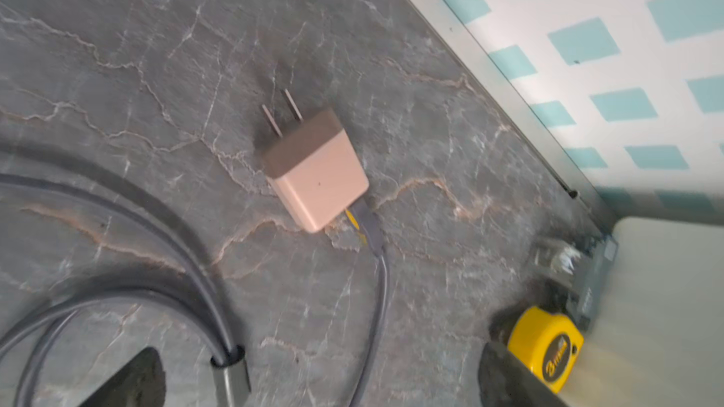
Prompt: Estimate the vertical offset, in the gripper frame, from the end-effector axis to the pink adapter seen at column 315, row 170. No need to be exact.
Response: Up by 2 centimetres.

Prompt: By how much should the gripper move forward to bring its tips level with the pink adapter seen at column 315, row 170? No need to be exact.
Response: Approximately 8 centimetres.

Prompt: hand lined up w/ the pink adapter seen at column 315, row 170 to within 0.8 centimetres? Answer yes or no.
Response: No.

